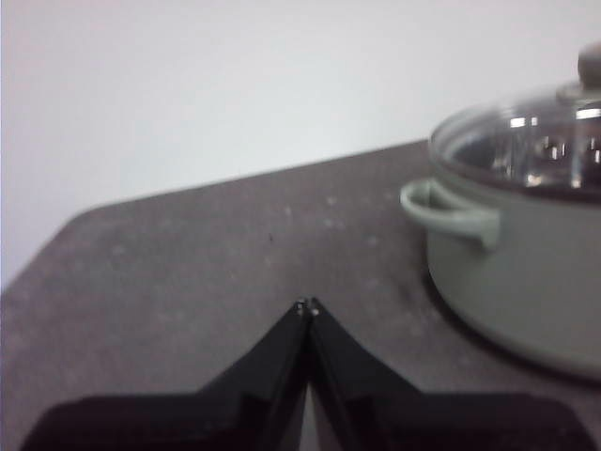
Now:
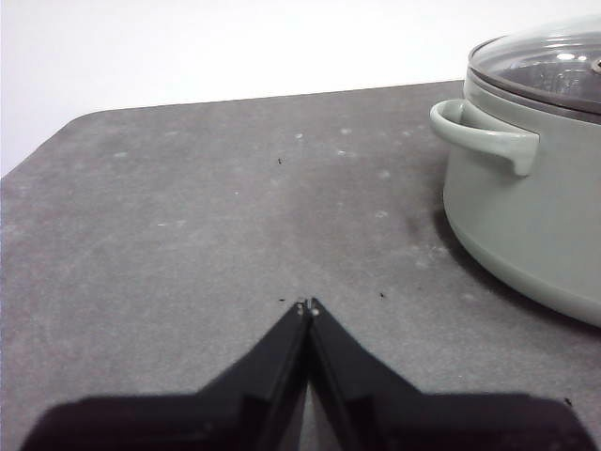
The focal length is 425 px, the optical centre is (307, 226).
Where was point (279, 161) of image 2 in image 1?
[270, 238]
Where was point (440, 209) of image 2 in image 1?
[427, 273]
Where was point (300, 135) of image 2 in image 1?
[288, 210]
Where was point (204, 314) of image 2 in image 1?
hidden
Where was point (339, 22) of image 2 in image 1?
[313, 100]
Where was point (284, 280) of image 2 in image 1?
hidden
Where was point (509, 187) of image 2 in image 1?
[482, 258]
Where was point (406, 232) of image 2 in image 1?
[398, 300]
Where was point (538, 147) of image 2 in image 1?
[500, 225]
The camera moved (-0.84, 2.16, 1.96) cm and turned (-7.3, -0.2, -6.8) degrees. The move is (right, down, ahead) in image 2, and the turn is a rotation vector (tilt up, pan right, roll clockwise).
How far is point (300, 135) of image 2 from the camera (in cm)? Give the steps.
Match in image 1: (288, 210)
Lens distortion: small
Corrected for the turn = (288, 210) rotated by (7.3, 0.2, 6.8) degrees = (295, 153)
Disparity in y = 153 - 135 = 18 px
Pixels from centre = 153 - 226 = -73 px
Depth = (focal length * move down - pixels from centre * move ahead) / disparity = (425 * 2.16 - (-73) * 1.96) / 18 = (918 - (-143.08)) / 18 = 1061.08 / 18 = 58.9 cm
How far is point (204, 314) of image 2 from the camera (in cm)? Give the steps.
Match in image 1: hidden, so can't triangulate
Estimated depth: about 30.3 cm
